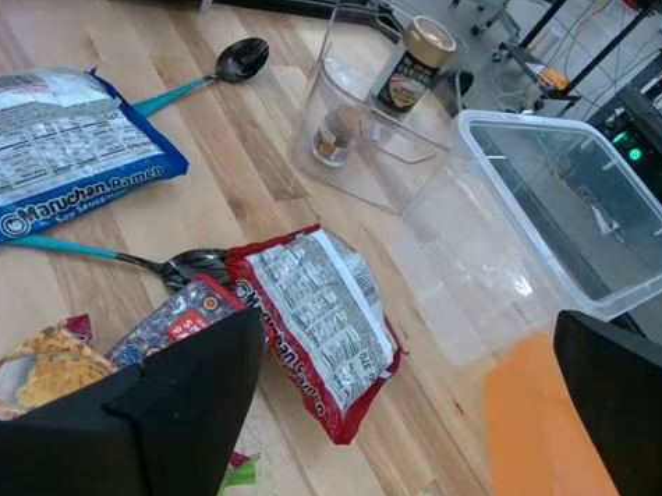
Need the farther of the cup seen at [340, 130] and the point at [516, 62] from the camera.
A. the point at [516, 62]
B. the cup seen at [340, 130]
A

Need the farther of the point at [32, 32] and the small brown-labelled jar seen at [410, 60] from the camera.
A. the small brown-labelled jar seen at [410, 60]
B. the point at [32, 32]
A

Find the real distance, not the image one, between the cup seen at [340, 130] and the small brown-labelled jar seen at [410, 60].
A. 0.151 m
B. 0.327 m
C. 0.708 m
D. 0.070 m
A

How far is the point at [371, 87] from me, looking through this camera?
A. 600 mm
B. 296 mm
A

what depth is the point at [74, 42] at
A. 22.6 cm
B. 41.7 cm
B

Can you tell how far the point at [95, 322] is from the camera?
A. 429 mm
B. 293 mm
B

